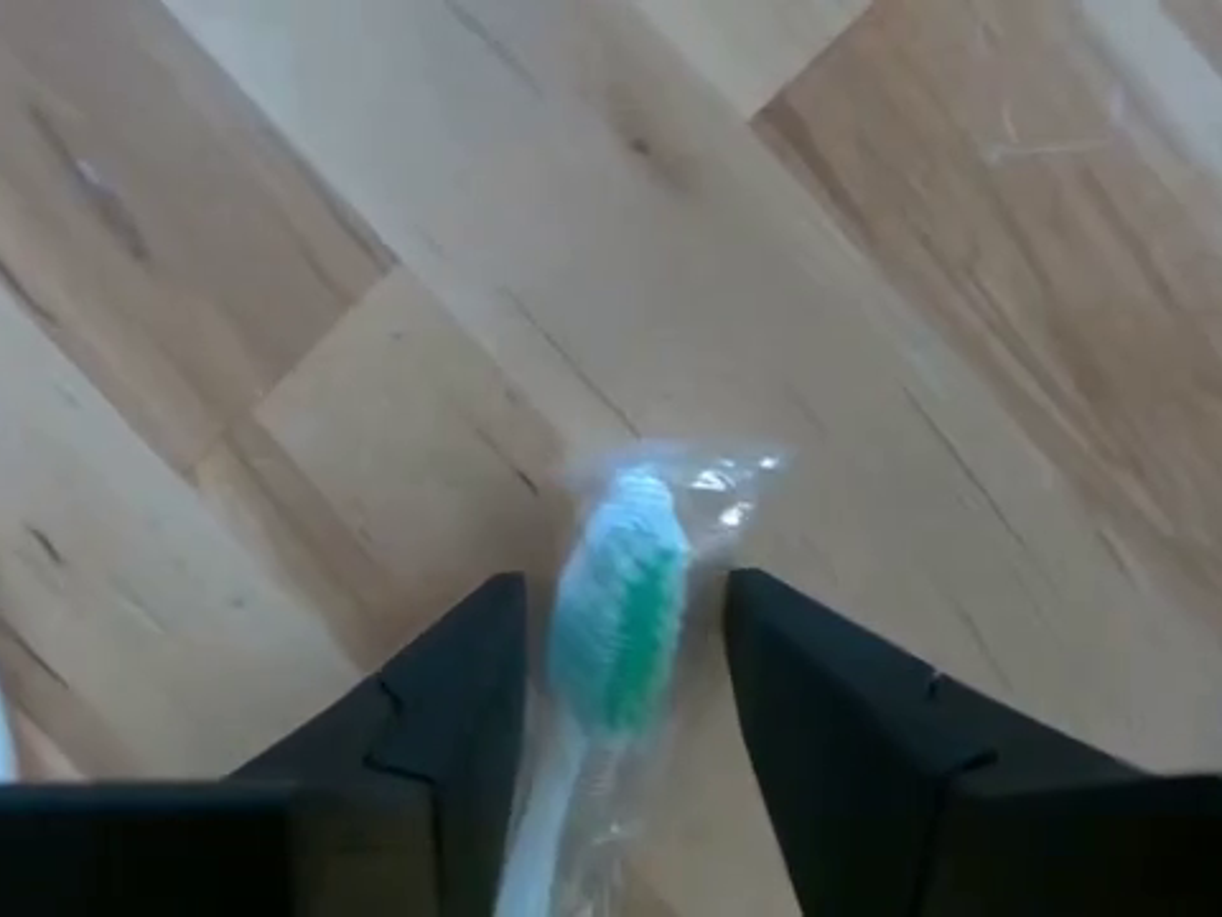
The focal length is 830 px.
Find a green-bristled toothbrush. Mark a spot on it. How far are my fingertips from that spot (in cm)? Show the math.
Where the fingertips would meet: pixel (640, 598), depth ≈ 10.9 cm
Green-bristled toothbrush: pixel (622, 589), depth ≈ 10.2 cm
Ahead = object depth - fingertip depth = 10.2 - 10.9 = -0.7 cm
Right of the fingertips ≈ -0.3 cm
Down from the fingertips ≈ -0.2 cm
Distance = sqrt(ahead^2 + right^2 + down^2) = sqrt((-0.7)^2 + (-0.3)^2 + (-0.2)^2) = 0.8 cm
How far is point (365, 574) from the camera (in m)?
0.11
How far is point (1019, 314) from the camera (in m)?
0.10
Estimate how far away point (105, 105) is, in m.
0.11
